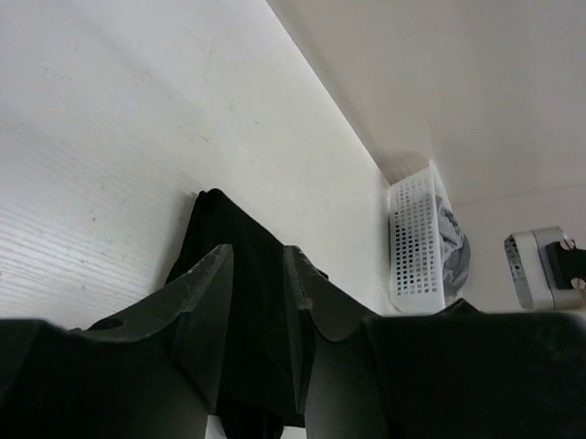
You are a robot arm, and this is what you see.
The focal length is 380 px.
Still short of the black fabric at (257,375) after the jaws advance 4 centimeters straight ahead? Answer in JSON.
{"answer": false}
